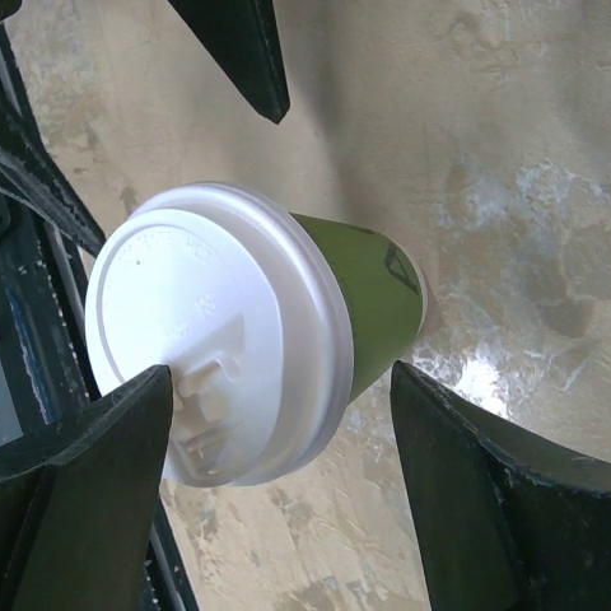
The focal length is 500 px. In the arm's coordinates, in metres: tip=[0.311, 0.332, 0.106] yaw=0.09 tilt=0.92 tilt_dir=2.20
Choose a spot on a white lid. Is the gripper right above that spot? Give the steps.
White lid: at (209, 287)
Spot straight below the gripper: (281, 373)
Error right in the image ~ -0.005 m
Error up in the image ~ 0.028 m
Image right, in the arm's axes = (cos(yaw), sin(yaw)) = (cos(0.09), sin(0.09)) = (0.996, 0.090)
Image up, in the arm's axes = (-sin(yaw), cos(yaw)) = (-0.090, 0.996)
Move = error right * image right + error up * image up = -0.005 * (0.996, 0.090) + 0.028 * (-0.090, 0.996) = (-0.007, 0.027) m
New position = tip + move = (0.311, 0.332) + (-0.007, 0.027) = (0.304, 0.359) m
Distance to move = sqrt((-0.007)**2 + 0.027**2) = 0.028 m
Lined up (within 0.02 m)? 0.028 >= 0.02, so no
